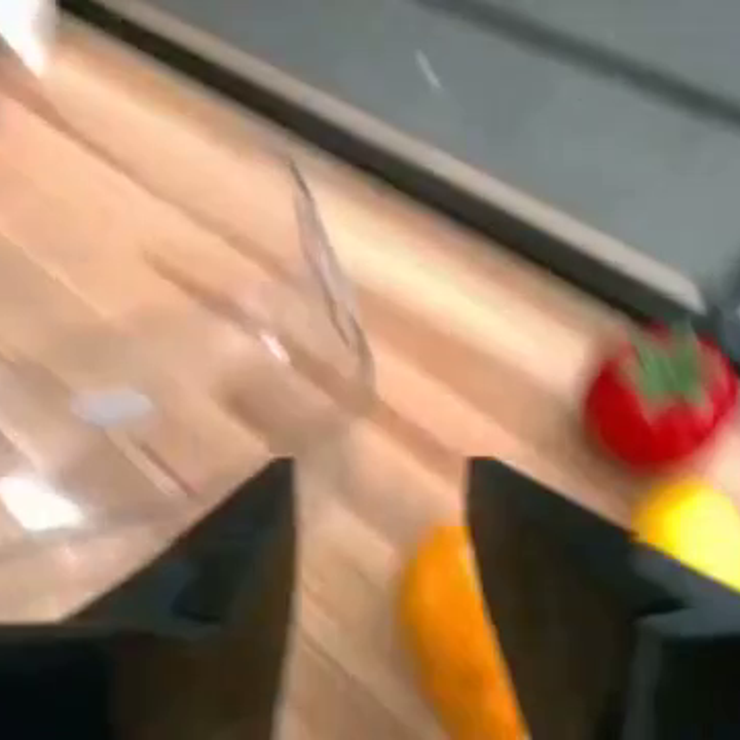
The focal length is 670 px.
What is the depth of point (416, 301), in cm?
39.4
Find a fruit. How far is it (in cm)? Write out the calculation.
Location: (662, 389)
Edge pixels: (607, 448), (712, 344)
Size in the image = √((712 - 607)² + (448 - 344)²) = 148 px
True size ≈ 6.6 cm
Distance from the camera = focal length × true size / size in the image = 670 × 6.6 / 148 = 29.9 cm
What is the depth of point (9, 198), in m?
0.458
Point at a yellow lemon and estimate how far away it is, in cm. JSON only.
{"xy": [685, 514], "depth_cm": 28.1}
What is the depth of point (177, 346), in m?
0.393
